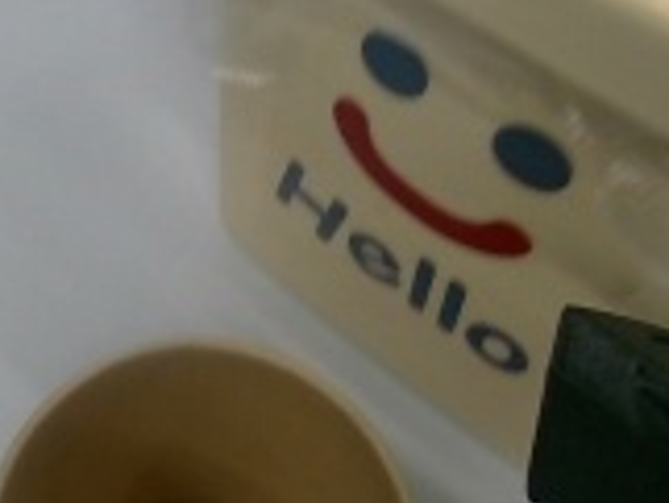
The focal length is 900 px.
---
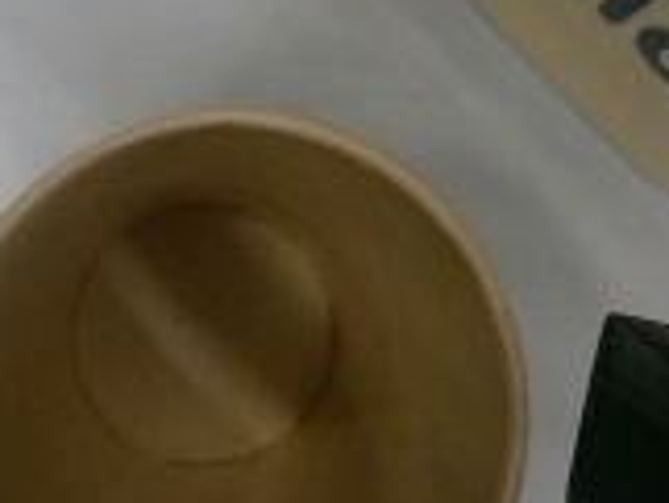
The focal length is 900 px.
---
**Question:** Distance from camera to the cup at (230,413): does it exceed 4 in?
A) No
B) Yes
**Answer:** B)

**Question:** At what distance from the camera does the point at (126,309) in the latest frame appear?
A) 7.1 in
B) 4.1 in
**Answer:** A)

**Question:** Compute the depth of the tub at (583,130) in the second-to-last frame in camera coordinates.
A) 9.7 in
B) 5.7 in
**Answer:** B)

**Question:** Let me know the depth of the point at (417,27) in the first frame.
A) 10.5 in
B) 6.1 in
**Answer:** B)

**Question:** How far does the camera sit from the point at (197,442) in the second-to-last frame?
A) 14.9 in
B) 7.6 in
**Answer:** B)

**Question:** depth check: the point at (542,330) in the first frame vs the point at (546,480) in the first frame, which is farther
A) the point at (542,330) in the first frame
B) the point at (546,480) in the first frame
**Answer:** A)

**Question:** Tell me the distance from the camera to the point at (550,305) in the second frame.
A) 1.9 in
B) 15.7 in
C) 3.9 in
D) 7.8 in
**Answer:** D)

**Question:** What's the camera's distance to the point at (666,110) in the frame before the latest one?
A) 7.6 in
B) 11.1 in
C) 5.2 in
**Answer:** C)

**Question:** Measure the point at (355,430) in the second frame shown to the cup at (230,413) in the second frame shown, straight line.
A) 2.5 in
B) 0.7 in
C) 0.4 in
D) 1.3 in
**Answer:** D)

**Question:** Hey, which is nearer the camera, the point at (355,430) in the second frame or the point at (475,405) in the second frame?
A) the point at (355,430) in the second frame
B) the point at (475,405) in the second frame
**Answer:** B)

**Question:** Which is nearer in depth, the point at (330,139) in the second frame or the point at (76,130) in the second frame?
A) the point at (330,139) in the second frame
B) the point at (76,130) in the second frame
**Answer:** A)

